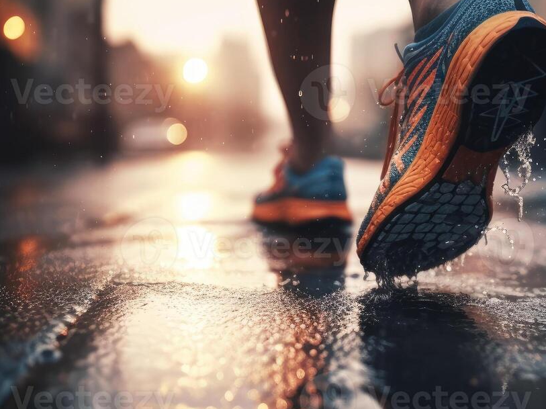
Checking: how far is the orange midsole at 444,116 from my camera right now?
86 centimetres
